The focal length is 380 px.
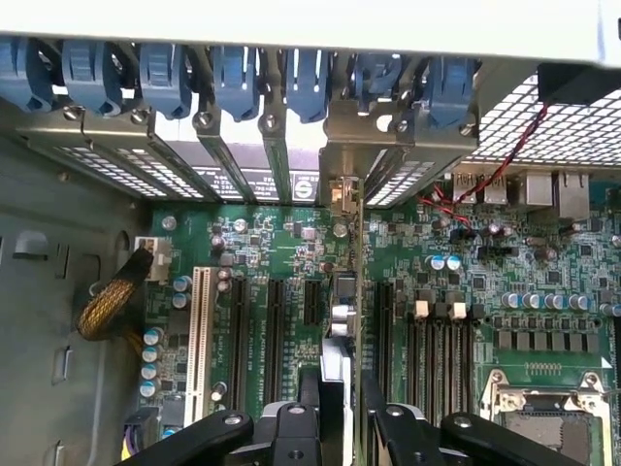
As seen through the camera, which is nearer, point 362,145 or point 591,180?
point 362,145

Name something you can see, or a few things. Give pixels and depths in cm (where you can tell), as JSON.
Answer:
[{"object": "gpu", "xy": [343, 292]}, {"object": "motherboard", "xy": [466, 252], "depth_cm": 22.7}, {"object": "blue latches", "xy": [310, 82], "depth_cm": 10.6}]

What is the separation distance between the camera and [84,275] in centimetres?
17.1

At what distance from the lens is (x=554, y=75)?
96 mm

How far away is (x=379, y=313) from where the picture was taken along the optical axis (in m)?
0.219

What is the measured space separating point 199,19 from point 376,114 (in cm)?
6.2

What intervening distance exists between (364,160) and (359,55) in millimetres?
39

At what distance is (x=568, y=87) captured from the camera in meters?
0.094

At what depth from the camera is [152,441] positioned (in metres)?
0.201

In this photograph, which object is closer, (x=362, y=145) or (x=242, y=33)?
(x=242, y=33)

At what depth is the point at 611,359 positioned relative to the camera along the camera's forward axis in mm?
222

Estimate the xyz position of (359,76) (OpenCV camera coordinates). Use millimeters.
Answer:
(15, -48, 112)

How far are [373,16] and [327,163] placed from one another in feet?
0.227

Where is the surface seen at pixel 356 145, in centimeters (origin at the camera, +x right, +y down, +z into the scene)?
(1.5, -2.9, 12.2)

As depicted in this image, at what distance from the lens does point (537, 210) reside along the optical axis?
21.5 cm

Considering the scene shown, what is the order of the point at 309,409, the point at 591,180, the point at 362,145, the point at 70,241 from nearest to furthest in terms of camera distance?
the point at 309,409, the point at 362,145, the point at 70,241, the point at 591,180

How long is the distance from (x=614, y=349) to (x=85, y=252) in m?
0.292

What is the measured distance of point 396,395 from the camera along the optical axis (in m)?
0.216
